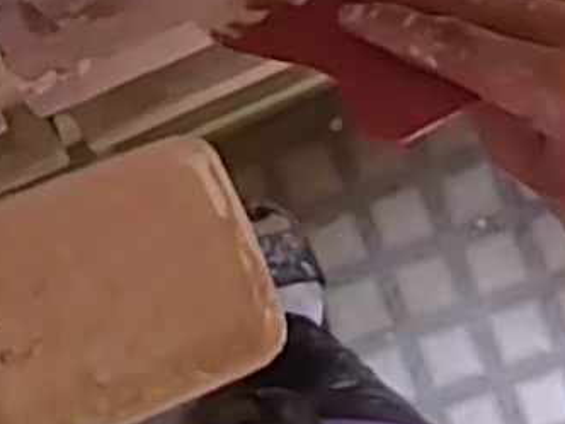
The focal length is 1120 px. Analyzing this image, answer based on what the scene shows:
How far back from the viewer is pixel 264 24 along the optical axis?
42.4cm

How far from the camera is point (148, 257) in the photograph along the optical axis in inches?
20.89

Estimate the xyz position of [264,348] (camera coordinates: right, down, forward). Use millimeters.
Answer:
(-9, 63, 523)

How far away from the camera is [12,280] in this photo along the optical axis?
52.8 centimetres

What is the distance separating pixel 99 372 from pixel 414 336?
1.11m

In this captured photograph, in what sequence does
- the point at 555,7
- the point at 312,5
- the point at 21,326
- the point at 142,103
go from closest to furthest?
the point at 555,7 < the point at 312,5 < the point at 21,326 < the point at 142,103

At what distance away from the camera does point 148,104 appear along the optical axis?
2.396 ft

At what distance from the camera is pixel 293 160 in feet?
5.17

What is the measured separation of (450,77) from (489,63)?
0.045 feet

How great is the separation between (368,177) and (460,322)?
0.24m

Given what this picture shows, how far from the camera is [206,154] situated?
528 millimetres

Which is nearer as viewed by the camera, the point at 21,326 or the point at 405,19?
the point at 405,19

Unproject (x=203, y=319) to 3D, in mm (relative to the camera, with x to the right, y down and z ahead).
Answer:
(-38, 51, 528)

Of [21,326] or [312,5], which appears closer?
[312,5]

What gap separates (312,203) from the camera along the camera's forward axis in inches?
62.13

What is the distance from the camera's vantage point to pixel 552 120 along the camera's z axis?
1.218 feet

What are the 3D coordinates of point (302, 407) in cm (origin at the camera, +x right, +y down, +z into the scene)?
(1.0, 11.4, 66.1)

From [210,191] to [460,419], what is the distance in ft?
3.74

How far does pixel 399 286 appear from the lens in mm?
1598

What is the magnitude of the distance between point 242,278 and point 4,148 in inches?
10.21

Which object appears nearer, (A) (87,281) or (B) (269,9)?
(B) (269,9)

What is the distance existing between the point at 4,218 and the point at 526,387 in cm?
119.7

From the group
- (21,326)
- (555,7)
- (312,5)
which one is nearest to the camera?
(555,7)
